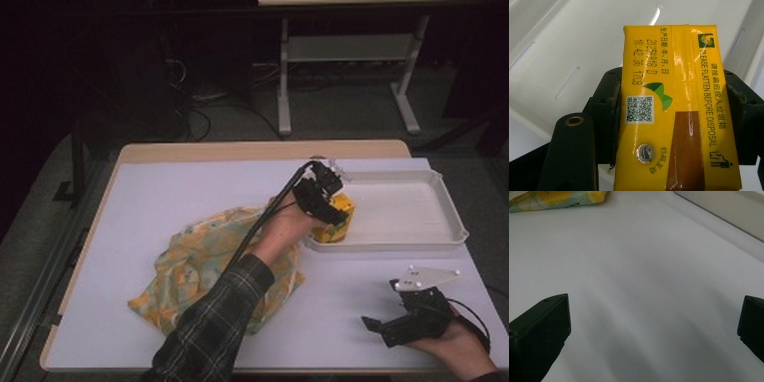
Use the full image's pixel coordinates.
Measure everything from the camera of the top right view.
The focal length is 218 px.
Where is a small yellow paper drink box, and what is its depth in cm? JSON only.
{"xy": [677, 111], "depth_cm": 8.2}
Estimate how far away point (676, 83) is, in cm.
8.7
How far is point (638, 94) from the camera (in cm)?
8.5
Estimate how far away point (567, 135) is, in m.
0.064
